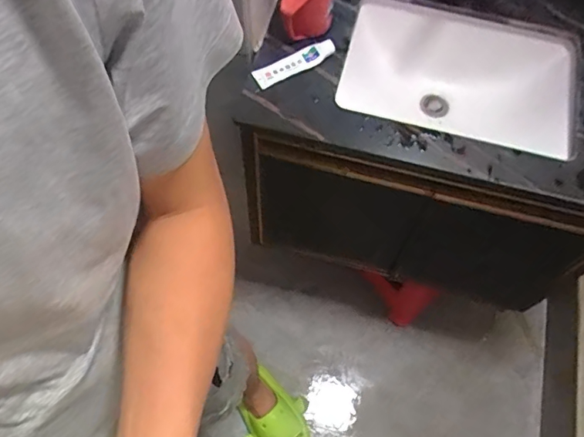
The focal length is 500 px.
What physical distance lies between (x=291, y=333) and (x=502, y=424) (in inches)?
24.36

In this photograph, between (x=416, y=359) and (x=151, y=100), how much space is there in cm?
122.9

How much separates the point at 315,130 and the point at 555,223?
1.370 feet

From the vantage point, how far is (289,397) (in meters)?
1.319

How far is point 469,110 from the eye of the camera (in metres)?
1.071

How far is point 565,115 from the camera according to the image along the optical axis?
0.896 meters

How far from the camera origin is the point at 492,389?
4.300 feet

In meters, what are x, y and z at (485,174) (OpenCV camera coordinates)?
(0.298, -0.067, 0.769)

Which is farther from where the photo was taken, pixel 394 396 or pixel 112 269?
pixel 394 396

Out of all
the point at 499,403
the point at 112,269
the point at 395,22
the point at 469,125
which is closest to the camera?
the point at 112,269

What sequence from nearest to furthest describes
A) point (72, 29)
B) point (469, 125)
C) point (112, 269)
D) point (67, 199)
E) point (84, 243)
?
point (72, 29) → point (67, 199) → point (84, 243) → point (112, 269) → point (469, 125)

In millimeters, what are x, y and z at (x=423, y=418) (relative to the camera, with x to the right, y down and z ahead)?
(351, 537, 1292)

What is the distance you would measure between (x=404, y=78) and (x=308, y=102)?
0.277m

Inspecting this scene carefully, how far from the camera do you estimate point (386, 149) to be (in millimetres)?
794

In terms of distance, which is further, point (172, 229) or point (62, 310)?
point (172, 229)

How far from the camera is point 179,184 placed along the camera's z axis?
36.9 centimetres

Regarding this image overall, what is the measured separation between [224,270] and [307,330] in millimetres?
1074

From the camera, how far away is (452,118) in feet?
3.705

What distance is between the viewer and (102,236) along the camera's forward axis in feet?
0.992

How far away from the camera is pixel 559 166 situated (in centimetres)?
75.1

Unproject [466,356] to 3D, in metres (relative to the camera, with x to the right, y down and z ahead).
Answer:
(0.481, 0.381, 1.341)

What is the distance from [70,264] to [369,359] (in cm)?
117.8

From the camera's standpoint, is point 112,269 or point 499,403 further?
point 499,403
